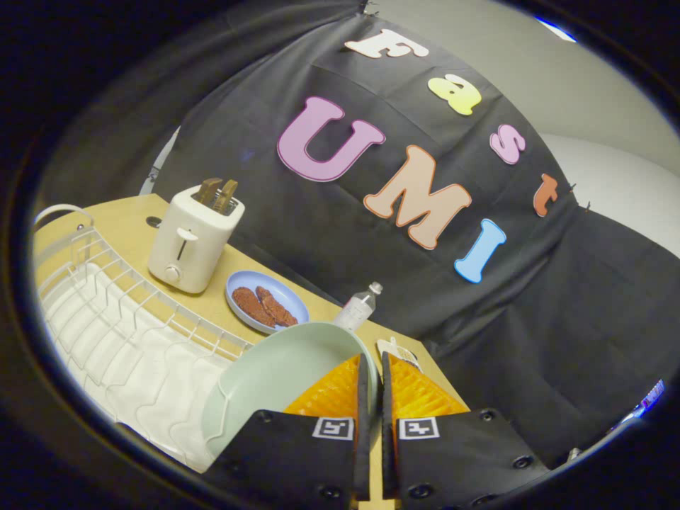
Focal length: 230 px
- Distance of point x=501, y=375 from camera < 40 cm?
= nope
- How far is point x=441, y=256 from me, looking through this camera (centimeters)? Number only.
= 84.8
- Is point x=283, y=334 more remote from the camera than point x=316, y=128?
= nope
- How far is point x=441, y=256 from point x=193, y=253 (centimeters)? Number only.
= 82.4
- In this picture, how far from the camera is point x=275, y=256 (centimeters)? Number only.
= 77.4
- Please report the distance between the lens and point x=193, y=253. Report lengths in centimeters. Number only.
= 35.1
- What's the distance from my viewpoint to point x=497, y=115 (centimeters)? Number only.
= 73.6
